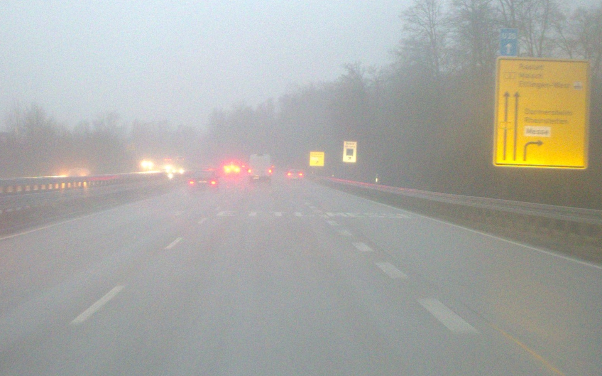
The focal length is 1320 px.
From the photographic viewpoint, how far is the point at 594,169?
1668 inches

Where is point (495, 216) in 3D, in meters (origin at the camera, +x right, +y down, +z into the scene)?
(6.26, 0.93, 42.63)

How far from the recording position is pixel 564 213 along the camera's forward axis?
42.4 metres

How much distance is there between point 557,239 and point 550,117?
3909mm

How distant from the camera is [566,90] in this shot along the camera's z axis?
42.4 meters

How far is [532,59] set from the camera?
139ft

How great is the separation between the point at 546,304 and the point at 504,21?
29.9 feet

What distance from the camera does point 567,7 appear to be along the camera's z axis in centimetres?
4210

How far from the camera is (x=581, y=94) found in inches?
1665

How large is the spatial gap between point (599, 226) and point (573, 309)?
2.75 meters

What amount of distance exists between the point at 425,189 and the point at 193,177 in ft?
110

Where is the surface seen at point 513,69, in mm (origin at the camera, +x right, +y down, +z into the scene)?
(6791, -3778, 42431)

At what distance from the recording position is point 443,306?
140 feet

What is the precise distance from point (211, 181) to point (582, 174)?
34.9 metres

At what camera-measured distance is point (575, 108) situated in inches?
1668

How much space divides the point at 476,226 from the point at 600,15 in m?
7.72

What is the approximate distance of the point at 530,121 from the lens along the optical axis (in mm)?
42389

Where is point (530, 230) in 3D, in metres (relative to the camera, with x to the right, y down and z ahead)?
(7.36, 1.34, 42.50)
